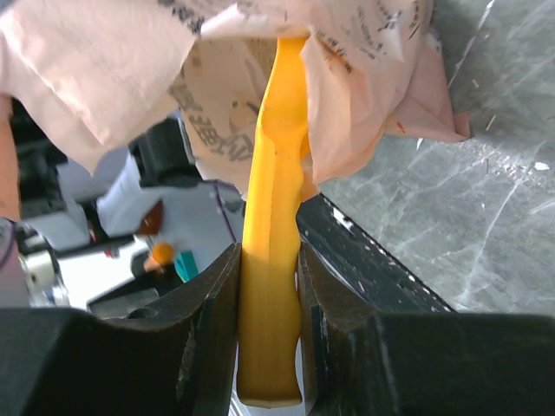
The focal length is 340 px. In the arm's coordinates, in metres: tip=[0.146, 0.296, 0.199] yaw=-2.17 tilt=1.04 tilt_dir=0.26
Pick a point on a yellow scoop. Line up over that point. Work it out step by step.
Yellow scoop: at (269, 301)
Going straight down, the gripper lands at: (474, 189)
Offset right in the picture ~ 0.025 m (measured in the arm's xy plane; from this camera angle, the point appears left of the landing spot)
Offset up in the picture ~ -0.007 m
Picture right, in the arm's axes = (cos(yaw), sin(yaw)) = (cos(-2.17), sin(-2.17)) = (-0.564, -0.826)
Picture up, in the arm's axes = (-sin(yaw), cos(yaw)) = (0.826, -0.564)
Move = offset right * picture right + offset up * picture up = 0.025 * (-0.564, -0.826) + (-0.007) * (0.826, -0.564) = (-0.020, -0.017) m
Target = tip + move = (0.146, 0.296) + (-0.020, -0.017) = (0.126, 0.279) m
Distance to move = sqrt((-0.020)**2 + (-0.017)**2) = 0.026 m
Lined up already (within 0.02 m)? 0.026 >= 0.02, so no
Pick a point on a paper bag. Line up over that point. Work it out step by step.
Paper bag: at (95, 69)
Going straight down, the gripper lands at: (474, 189)
Offset right in the picture ~ -0.084 m
Offset up in the picture ~ 0.078 m
Picture right, in the arm's axes = (cos(yaw), sin(yaw)) = (cos(-2.17), sin(-2.17)) = (-0.564, -0.826)
Picture up, in the arm's axes = (-sin(yaw), cos(yaw)) = (0.826, -0.564)
Move = offset right * picture right + offset up * picture up = -0.084 * (-0.564, -0.826) + 0.078 * (0.826, -0.564) = (0.112, 0.025) m
Target = tip + move = (0.146, 0.296) + (0.112, 0.025) = (0.258, 0.321) m
Distance to move = sqrt(0.112**2 + 0.025**2) = 0.115 m
Lined up already (within 0.02 m)? 0.115 >= 0.02, so no
